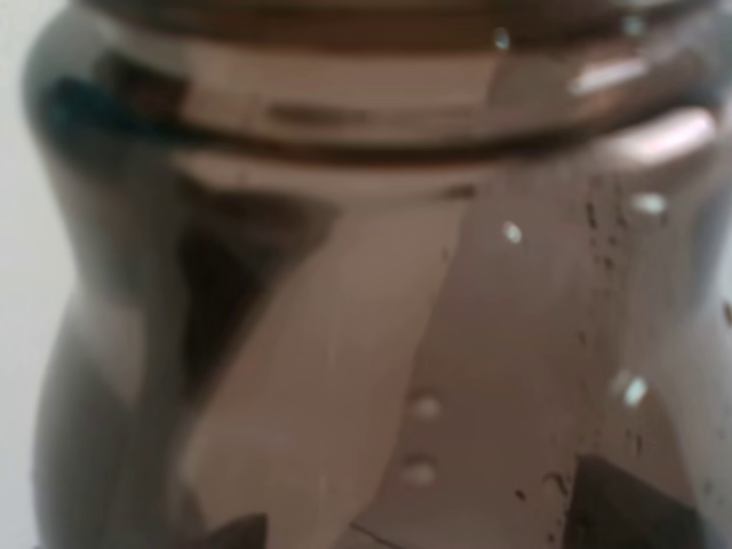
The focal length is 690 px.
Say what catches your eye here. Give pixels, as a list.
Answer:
- bottle (366,286)

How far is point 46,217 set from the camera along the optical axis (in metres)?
0.25
